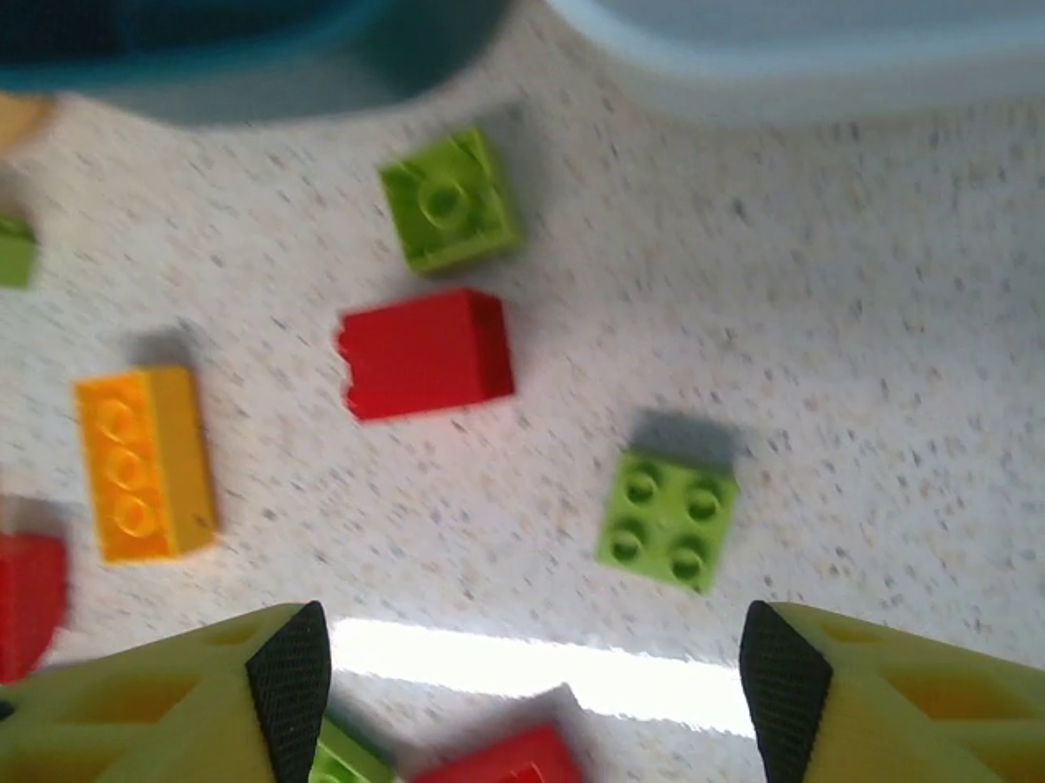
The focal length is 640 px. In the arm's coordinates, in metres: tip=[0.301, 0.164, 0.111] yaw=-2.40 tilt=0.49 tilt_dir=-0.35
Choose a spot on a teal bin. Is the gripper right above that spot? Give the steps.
Teal bin: pixel (175, 61)
Going straight down, the gripper lands at: (607, 518)
Gap right in the image ≈ -0.092 m
Gap up in the image ≈ 0.111 m
Image right, in the arm's axes = (cos(yaw), sin(yaw)) = (cos(-2.40), sin(-2.40)) = (-0.737, -0.675)
Image up, in the arm's axes = (-sin(yaw), cos(yaw)) = (0.675, -0.737)
Move = gap right × image right + gap up × image up = -0.092 × (-0.737, -0.675) + 0.111 × (0.675, -0.737) = (0.143, -0.020) m
Goal = tip + move = (0.301, 0.164) + (0.143, -0.020) = (0.444, 0.144) m
Distance to move = √(0.143² + (-0.020)²) = 0.144 m
Lined up (within 0.02 m)? 0.144 ≥ 0.02, so no
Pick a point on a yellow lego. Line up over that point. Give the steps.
Yellow lego: pixel (139, 416)
Going straight down, the gripper lands at: (607, 518)
Gap right in the image ≈ -0.153 m
Gap up in the image ≈ 0.027 m
Image right, in the arm's axes = (cos(yaw), sin(yaw)) = (cos(-2.40), sin(-2.40)) = (-0.737, -0.675)
Image up, in the arm's axes = (-sin(yaw), cos(yaw)) = (0.675, -0.737)
Move = gap right × image right + gap up × image up = -0.153 × (-0.737, -0.675) + 0.027 × (0.675, -0.737) = (0.131, 0.083) m
Goal = tip + move = (0.301, 0.164) + (0.131, 0.083) = (0.432, 0.247) m
Distance to move = √(0.131² + 0.083²) = 0.155 m
Lined up before the move (within 0.02 m)? 0.155 ≥ 0.02, so no
